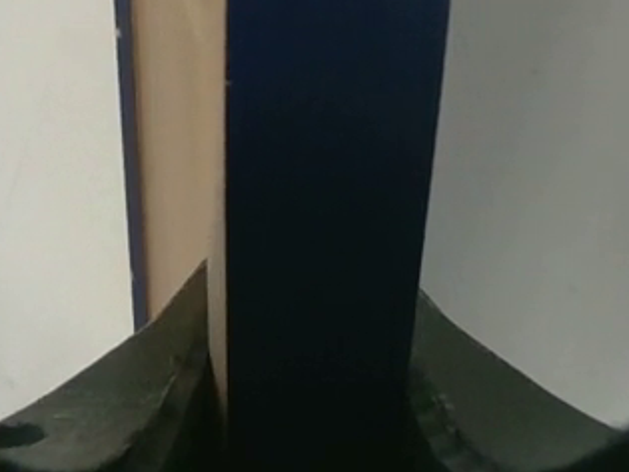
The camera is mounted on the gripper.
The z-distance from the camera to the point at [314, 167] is 2.9 in.
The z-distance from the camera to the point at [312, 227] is 3.1 in.
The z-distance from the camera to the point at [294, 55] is 2.7 in.
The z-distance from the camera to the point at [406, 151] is 3.0 in.
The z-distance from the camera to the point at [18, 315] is 24.6 in.
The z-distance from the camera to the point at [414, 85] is 2.9 in.
